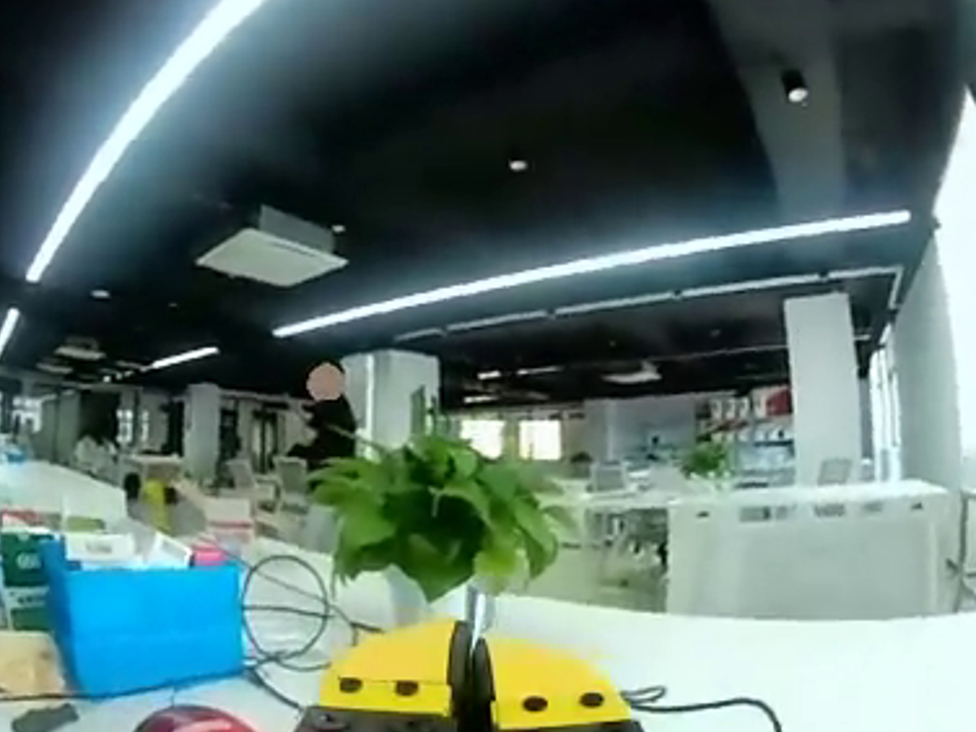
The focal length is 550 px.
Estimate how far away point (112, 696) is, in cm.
39.1
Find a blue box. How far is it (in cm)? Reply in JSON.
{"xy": [133, 626], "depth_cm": 42.8}
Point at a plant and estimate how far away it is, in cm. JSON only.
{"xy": [445, 515], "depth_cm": 67.2}
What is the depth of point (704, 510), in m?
2.796
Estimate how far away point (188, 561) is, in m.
0.509
